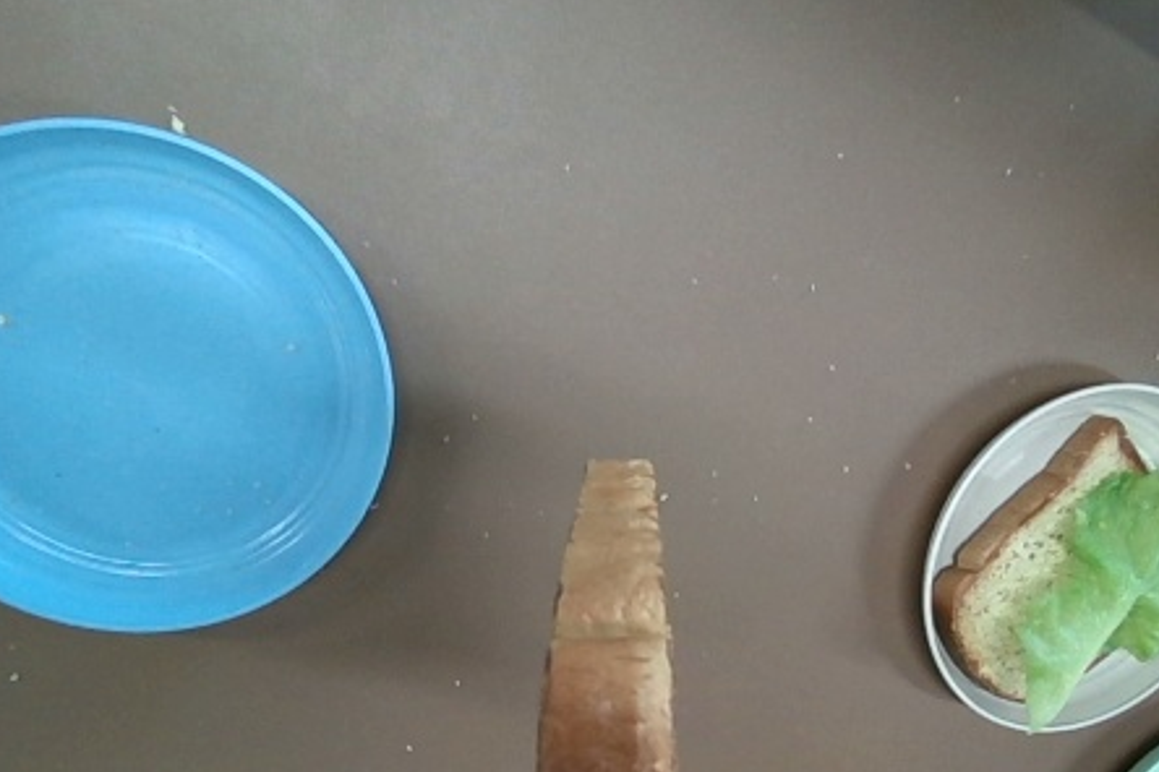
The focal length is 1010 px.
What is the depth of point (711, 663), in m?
0.520
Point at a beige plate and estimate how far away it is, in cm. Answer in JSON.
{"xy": [1055, 431], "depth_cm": 52.0}
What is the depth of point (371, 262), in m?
0.413
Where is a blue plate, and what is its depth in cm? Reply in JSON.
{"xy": [105, 371], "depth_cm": 39.3}
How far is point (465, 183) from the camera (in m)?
0.413
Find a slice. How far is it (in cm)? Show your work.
Position in the image: (601, 713)
Opposite edges: (541, 706), (672, 706)
Size in pixels = 672 - 541 = 131 px
True size ≈ 1.9 cm
Distance = focal length · true size / size in pixels = 1010 · 1.9 / 131 = 14.6 cm
